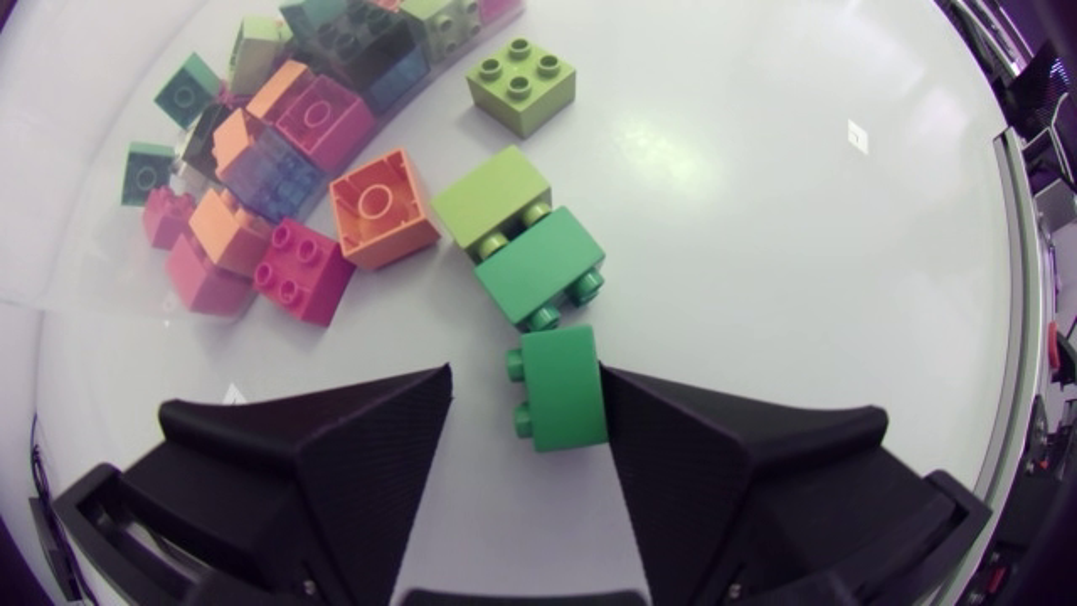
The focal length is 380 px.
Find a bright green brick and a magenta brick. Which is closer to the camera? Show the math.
Bright green brick: pixel (559, 418), depth ≈ 9.4 cm
Magenta brick: pixel (305, 270), depth ≈ 12.4 cm
Comparison: 9.4 < 12.4
Closer: bright green brick
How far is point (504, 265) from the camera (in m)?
0.103
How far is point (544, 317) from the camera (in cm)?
10.2
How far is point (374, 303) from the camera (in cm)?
13.7
